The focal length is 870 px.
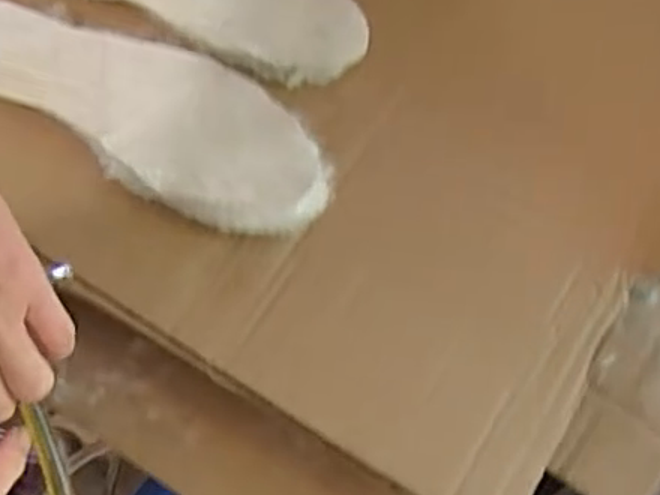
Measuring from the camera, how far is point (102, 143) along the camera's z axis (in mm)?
526

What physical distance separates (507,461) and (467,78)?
9.76 inches

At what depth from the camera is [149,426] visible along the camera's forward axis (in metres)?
0.51

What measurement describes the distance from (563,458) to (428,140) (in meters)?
0.22

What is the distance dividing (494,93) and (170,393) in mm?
284

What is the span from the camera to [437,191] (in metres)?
0.57

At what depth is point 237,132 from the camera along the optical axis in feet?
1.75

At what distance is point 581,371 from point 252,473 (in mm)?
200

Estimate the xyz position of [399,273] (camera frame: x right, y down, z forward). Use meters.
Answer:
(0.043, 0.017, 0.552)

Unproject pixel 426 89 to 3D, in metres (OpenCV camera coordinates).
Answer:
(0.063, -0.104, 0.582)

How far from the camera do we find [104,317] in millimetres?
525

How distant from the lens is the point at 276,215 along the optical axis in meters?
0.51

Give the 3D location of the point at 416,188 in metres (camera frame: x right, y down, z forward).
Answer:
(0.055, -0.038, 0.570)

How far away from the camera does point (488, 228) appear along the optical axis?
55.9 cm

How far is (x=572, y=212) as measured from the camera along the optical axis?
55.3 centimetres

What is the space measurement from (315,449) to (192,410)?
7.7 cm

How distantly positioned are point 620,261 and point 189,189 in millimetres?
263

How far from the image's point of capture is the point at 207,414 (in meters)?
0.51
